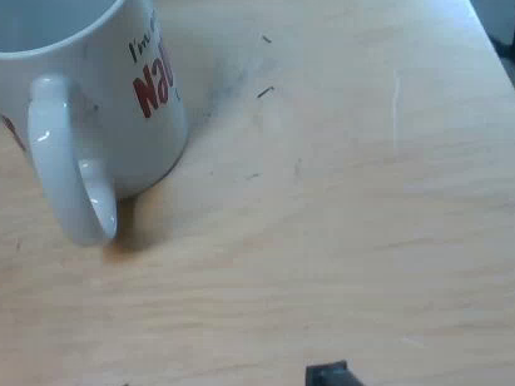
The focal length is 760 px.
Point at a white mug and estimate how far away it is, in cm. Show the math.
Location: (74, 73)
Endpoints: (4, 118), (158, 26)
Size in pixels = √((158 - 4)² + (118 - 26)²) = 179 px
Actual size ≈ 7.2 cm
Depth = focal length · actual size / size in pixels = 760 · 7.2 / 179 = 30.6 cm
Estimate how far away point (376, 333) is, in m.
0.288
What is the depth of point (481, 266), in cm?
29.4
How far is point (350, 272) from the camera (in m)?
0.304
